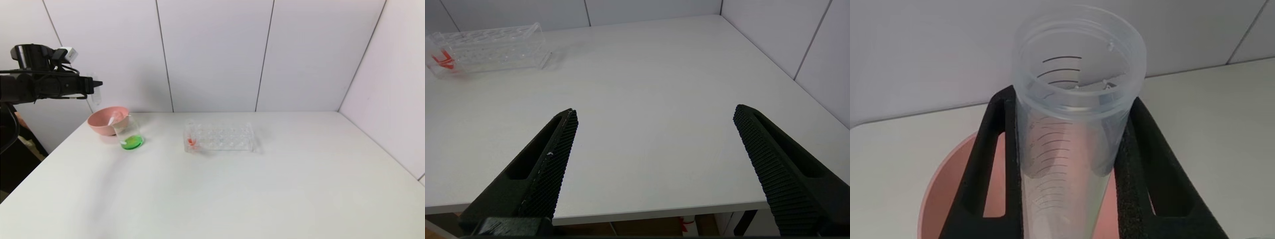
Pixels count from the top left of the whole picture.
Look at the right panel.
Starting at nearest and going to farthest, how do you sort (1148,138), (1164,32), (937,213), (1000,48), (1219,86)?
(1148,138), (937,213), (1000,48), (1164,32), (1219,86)

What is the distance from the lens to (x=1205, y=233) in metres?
0.076

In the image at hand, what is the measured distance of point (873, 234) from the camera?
30.9 centimetres

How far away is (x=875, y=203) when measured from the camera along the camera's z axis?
32.1cm

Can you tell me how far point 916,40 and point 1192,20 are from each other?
0.223m

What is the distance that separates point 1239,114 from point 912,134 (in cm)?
30.9

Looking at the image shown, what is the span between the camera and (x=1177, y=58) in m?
0.373

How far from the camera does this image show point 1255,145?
0.360m

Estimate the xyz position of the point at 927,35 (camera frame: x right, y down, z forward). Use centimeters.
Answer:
(-9.9, -6.1, 27.3)

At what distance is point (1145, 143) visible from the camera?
0.103m

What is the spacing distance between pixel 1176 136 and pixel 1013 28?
18.1cm

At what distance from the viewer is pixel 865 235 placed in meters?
0.308

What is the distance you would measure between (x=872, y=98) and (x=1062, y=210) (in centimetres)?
26.0

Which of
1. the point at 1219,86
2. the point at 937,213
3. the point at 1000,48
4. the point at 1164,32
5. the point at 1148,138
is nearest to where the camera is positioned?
the point at 1148,138

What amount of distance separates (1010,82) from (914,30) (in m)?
0.104

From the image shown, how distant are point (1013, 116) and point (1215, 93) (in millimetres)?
320

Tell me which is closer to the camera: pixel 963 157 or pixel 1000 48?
pixel 963 157

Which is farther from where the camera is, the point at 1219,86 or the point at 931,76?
the point at 1219,86

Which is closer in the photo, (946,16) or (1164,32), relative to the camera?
(946,16)

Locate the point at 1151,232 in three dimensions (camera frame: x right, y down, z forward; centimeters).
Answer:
(1.7, 2.2, 7.6)

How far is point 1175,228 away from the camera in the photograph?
0.077 metres

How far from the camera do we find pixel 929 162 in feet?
1.117

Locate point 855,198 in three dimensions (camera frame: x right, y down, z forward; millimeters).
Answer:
(-181, 69, 323)
